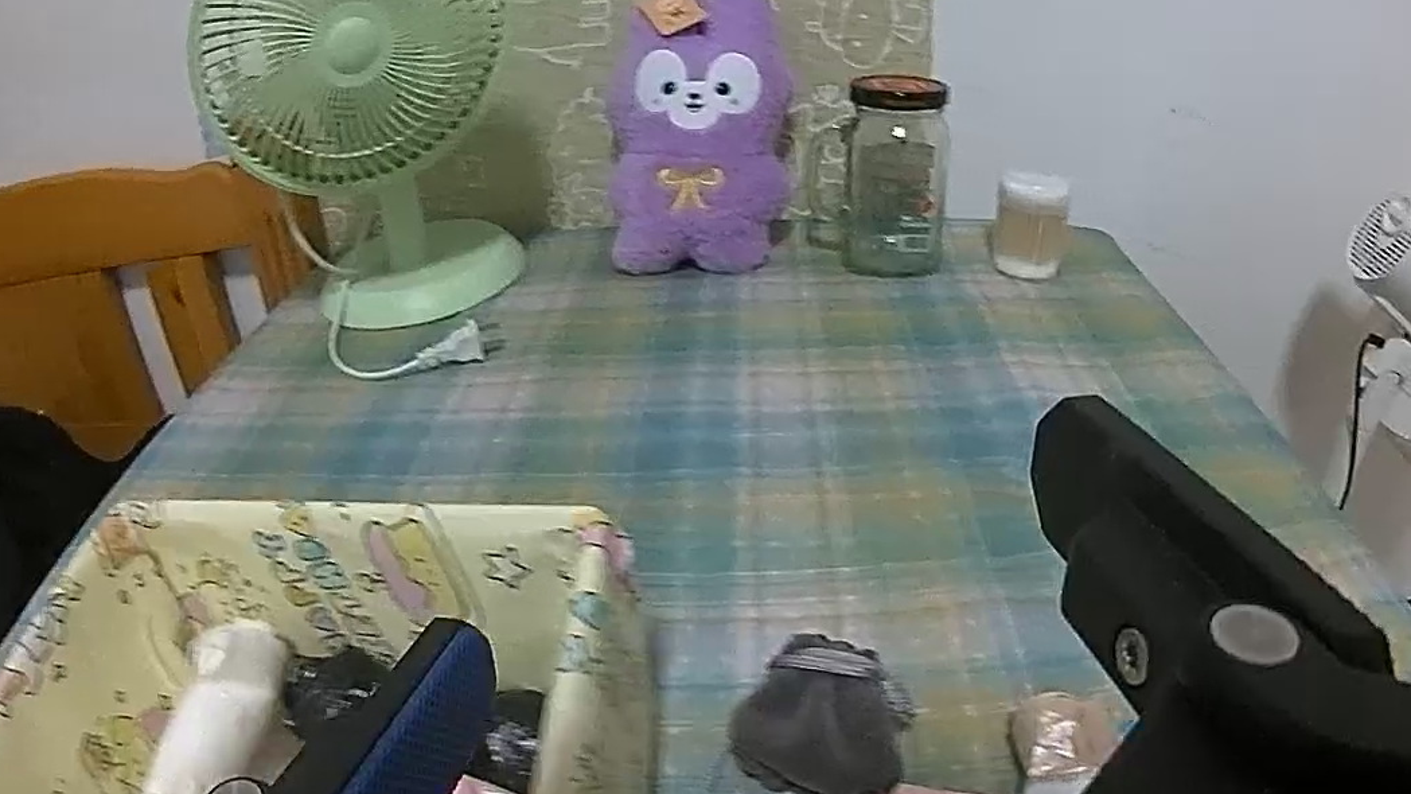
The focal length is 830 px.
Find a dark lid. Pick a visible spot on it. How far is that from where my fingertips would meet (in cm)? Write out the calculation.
Where the fingertips would meet: pixel (829, 607), depth ≈ 13.1 cm
Dark lid: pixel (870, 90), depth ≈ 54.8 cm
Forward = object depth - fingertip depth = 54.8 - 13.1 = 41.7 cm
Right of the fingertips ≈ 2.8 cm
Down from the fingertips ≈ -24.3 cm
Straight-line distance = √(forward² + right² + down²) = √(41.7² + 2.8² + (-24.3)²) = 48.3 cm
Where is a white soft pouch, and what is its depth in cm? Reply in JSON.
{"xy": [213, 740], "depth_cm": 18.3}
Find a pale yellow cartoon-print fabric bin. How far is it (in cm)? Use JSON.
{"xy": [145, 582], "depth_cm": 21.6}
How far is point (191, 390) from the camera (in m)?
0.71
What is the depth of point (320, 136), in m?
0.42
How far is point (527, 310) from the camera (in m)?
0.56
